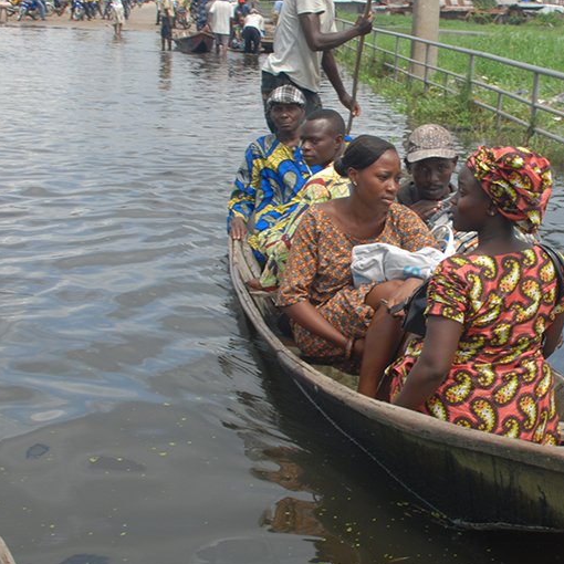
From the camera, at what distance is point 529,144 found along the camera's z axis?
9463mm

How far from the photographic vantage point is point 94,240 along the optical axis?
21.4 ft

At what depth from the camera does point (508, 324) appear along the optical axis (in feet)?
8.77

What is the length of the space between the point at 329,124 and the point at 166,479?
6.98 feet

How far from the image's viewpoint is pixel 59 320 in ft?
16.4

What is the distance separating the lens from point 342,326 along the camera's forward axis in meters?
3.75

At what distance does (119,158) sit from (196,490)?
664 cm

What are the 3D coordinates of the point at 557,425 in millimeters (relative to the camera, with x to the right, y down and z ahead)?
(972, 504, 2966)

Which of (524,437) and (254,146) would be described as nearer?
(524,437)

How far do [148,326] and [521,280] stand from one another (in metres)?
2.83

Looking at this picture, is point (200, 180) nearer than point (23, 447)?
No

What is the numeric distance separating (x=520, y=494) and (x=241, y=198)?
11.2ft

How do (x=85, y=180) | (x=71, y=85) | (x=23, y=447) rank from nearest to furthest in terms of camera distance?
(x=23, y=447) < (x=85, y=180) < (x=71, y=85)

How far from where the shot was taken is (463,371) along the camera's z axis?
2.82 metres

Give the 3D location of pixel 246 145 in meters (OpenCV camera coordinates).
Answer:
(-0.46, -1.75, 10.75)

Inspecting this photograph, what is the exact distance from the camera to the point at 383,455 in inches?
131

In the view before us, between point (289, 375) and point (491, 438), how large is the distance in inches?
61.1

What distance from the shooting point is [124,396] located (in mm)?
4145

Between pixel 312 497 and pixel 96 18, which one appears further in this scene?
pixel 96 18

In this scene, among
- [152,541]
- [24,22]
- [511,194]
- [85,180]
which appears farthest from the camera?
[24,22]

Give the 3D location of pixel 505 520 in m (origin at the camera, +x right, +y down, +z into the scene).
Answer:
(0.76, 0.80, 2.87)

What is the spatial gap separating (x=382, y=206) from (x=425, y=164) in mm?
850

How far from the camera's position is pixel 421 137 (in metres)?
4.30
